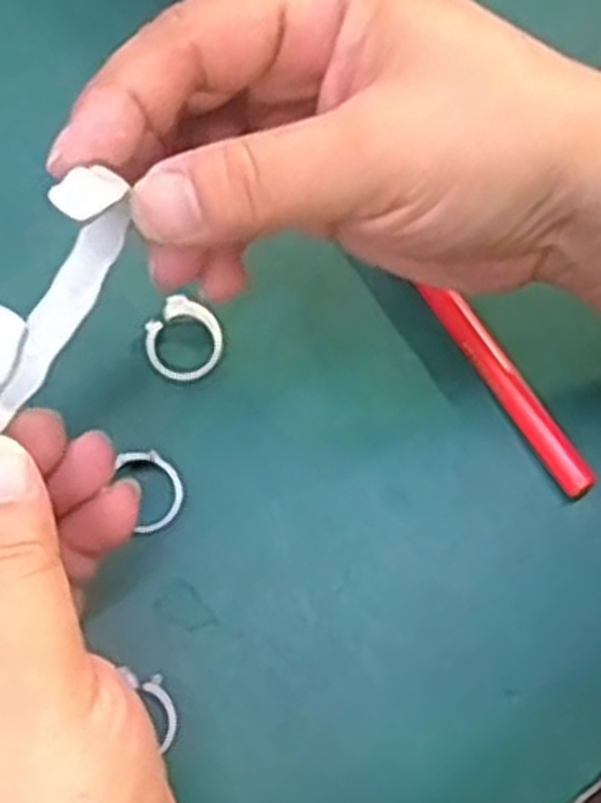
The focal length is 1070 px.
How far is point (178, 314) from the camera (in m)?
0.313
